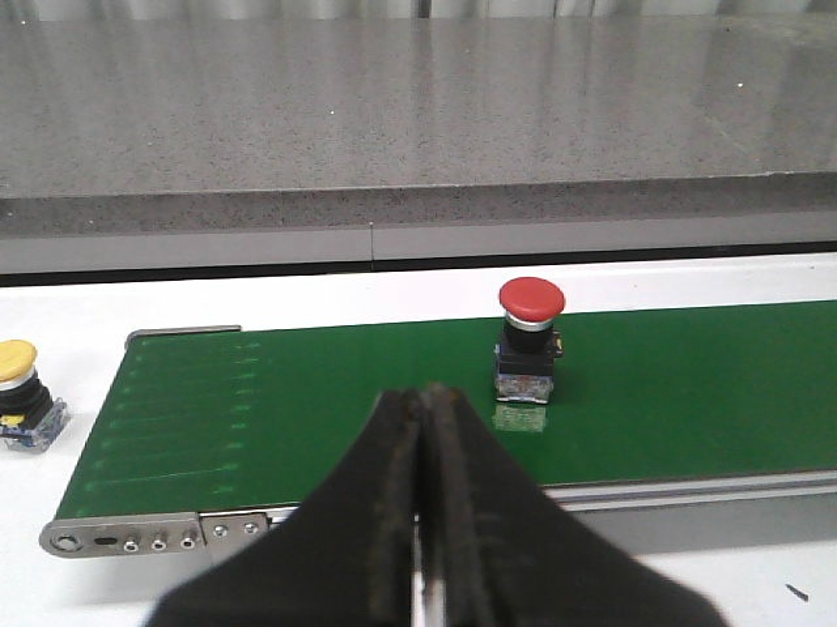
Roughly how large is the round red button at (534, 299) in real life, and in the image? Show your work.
Physical size ≈ 3.6 cm
Opposite edges: (500, 299), (564, 299)
Apparent size = 564 − 500 = 64 px
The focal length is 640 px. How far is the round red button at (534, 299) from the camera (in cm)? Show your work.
Distance from the camera = focal length × physical size ÷ apparent size = 640 × 3.6 ÷ 64 = 36.0 cm
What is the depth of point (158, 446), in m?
0.37
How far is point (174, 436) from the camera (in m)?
0.38
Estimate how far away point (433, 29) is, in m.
1.04
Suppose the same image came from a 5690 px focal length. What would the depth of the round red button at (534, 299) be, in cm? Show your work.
Distance from the camera = focal length × physical size ÷ apparent size = 5690 × 3.6 ÷ 64 = 320.1 cm
